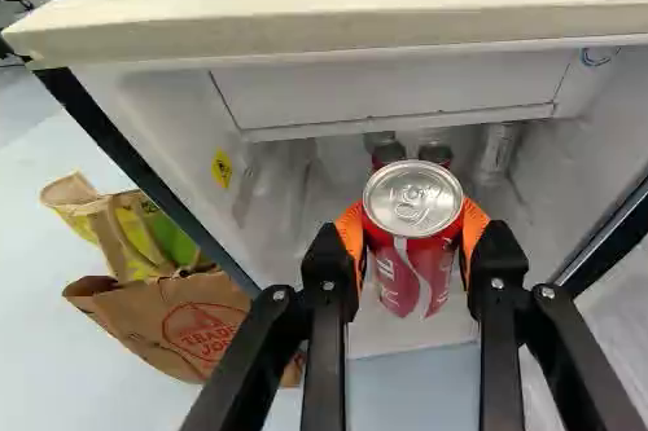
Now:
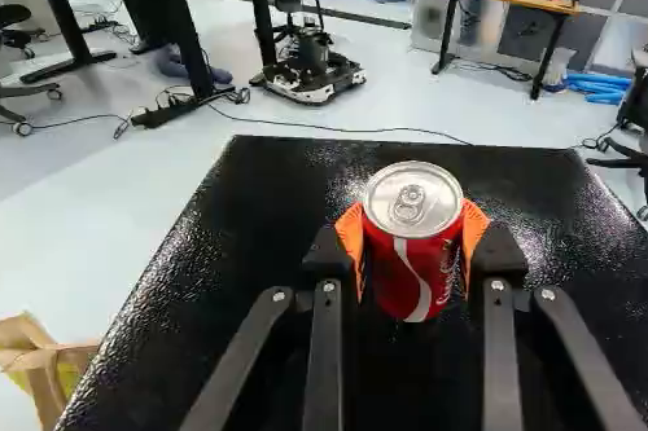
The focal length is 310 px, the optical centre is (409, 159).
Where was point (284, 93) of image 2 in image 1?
hidden
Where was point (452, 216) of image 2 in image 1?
moved
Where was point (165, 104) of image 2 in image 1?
hidden
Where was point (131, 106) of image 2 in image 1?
hidden
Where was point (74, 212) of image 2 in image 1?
hidden
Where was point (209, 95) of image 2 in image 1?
hidden
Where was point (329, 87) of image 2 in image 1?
out of view
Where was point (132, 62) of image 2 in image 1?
hidden
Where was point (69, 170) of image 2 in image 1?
hidden
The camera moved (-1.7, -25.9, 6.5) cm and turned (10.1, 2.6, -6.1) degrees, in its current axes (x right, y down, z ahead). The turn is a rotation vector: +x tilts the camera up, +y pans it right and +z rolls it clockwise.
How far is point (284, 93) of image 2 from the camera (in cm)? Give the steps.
In image 1: hidden, so can't triangulate
Estimated depth ≈ 205.1 cm
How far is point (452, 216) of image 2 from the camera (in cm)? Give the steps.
In image 1: it moved, so can't triangulate
Estimated depth ≈ 16.9 cm
